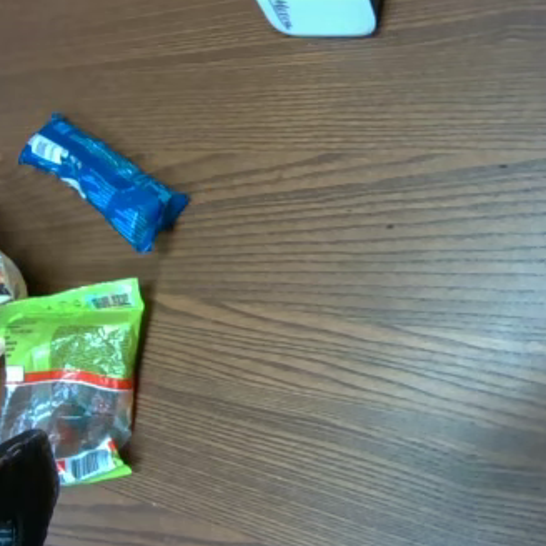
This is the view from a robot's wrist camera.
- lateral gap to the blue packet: Left by 5.5 in.
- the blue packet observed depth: 16.9 in.
